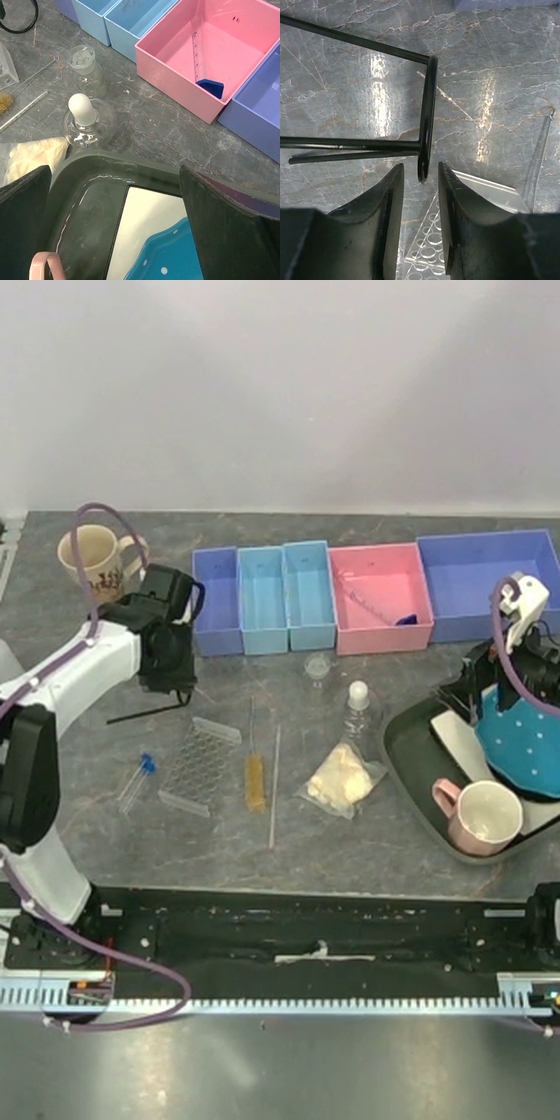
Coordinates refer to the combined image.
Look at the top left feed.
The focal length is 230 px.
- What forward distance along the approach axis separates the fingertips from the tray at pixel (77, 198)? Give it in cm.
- ~7.0cm
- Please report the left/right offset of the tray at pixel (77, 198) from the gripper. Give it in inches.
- left by 2.2in
